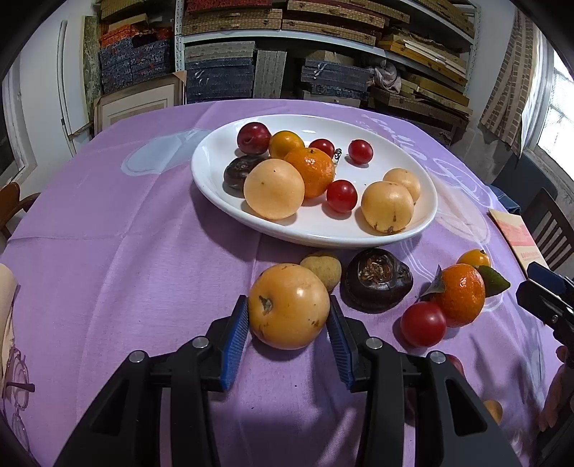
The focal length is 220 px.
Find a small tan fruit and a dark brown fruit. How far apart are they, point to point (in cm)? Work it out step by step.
Small tan fruit: at (323, 268), depth ≈ 13.0 cm
Dark brown fruit: at (379, 280), depth ≈ 12.9 cm
Offset across the image ≈ 3.7 cm
Depth offset = 13.0 - 12.9 = 0.1 cm
Total distance = √(offset across the image² + depth offset²) = √(3.7² + 0.1²) = 3.7 cm
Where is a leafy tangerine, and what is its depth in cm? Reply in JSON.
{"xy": [461, 295], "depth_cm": 10.7}
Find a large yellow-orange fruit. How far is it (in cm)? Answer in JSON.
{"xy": [289, 305], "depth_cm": 9.8}
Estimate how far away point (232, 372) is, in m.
0.072
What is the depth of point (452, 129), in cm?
113.0
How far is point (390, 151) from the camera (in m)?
0.256
